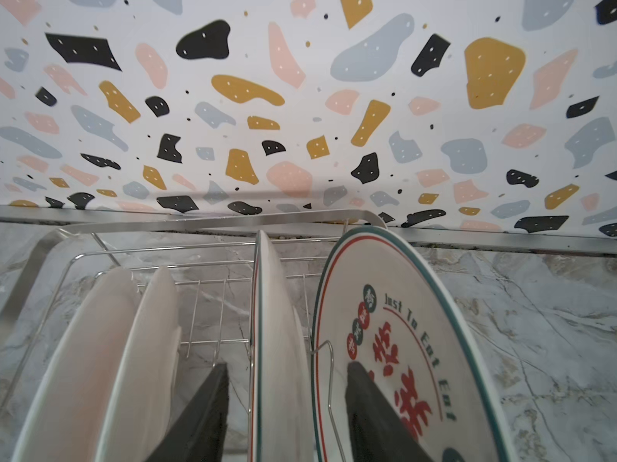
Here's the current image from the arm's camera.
[request] Quick one: depth of the point at <213, 383>?
[reply] Approximately 7.9 centimetres.
[request] The point at <338, 90> vs the point at <368, 317>, which is nearer the lens?
[reply] The point at <368, 317>.
[request] The point at <592, 96> or the point at <401, 433>: which one is nearer the camera?
[reply] The point at <401, 433>.
[request] Depth reading at the point at <286, 128>?
[reply] Approximately 26.7 centimetres.
[request] Estimate the real-world distance between the point at <368, 317> and the point at <338, 90>.
[reply] Approximately 18.2 centimetres.
[request] Can you tell how far the point at <50, 157> is from the camera?
[reply] Approximately 30.2 centimetres.
[request] Based on this photo, what's the distance between the point at <50, 157> and the point at <286, 128>?
[reply] Approximately 30.6 centimetres.
